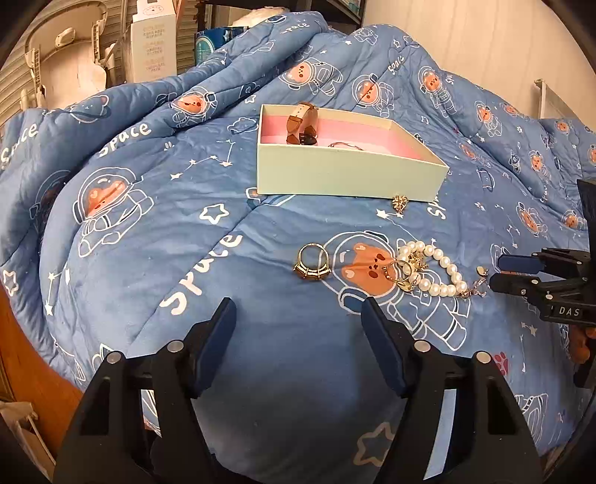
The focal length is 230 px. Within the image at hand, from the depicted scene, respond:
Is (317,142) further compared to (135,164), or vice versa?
(317,142)

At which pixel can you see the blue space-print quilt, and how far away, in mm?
(168, 238), 143 mm

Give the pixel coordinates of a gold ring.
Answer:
(312, 263)

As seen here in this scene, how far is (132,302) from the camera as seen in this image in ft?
0.352

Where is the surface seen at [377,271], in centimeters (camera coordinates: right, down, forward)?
(5.7, 2.3, 15.6)

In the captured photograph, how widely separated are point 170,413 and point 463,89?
2.474 feet

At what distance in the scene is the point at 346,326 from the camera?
0.122 metres

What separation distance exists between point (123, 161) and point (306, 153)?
7.63 inches

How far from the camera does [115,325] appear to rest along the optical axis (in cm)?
9.6

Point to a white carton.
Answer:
(153, 45)

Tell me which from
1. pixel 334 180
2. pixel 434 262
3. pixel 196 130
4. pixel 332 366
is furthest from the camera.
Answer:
pixel 196 130

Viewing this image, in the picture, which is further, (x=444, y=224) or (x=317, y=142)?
(x=317, y=142)

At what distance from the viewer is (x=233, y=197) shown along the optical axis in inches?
7.55

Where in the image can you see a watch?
(302, 123)

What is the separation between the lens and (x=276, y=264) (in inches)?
5.82

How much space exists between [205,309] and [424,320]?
13.7 centimetres

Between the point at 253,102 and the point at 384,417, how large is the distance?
1.378ft

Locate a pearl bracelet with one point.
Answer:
[434,270]

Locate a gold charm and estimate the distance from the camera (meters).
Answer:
[399,202], 0.216 meters

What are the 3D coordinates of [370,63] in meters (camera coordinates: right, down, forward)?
(0.145, -0.353, 0.339)

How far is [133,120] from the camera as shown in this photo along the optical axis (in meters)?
0.214

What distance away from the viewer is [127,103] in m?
0.190

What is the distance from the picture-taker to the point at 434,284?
0.484ft
